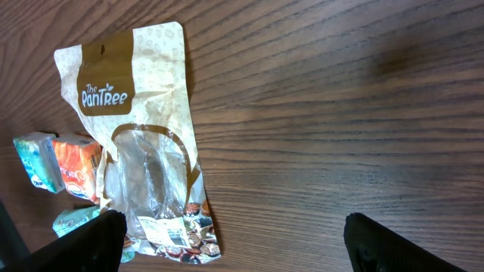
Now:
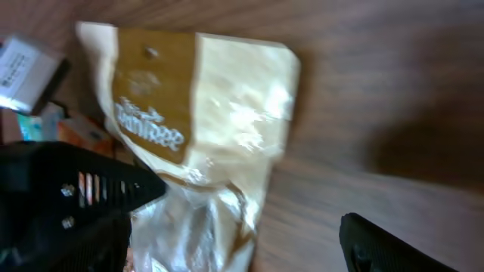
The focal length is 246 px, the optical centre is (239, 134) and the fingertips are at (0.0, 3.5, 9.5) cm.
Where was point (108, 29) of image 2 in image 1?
[75, 48]
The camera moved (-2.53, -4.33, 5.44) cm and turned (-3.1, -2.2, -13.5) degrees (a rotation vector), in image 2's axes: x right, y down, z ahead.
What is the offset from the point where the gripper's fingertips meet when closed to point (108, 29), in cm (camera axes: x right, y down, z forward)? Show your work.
In image 1: (75, 48)
Lens distortion: small, but the point shifts too little to triangulate reliably
Estimated depth ≈ 16.6 cm
Right of the camera ≈ -9.0 cm
Down from the camera ≈ -7.2 cm
Offset = (right, down, depth) - fingertips = (-9.0, -7.2, 16.6) - (0.0, 3.5, 9.5) = (-9.0, -10.7, 7.1) cm
Between the fingers? no
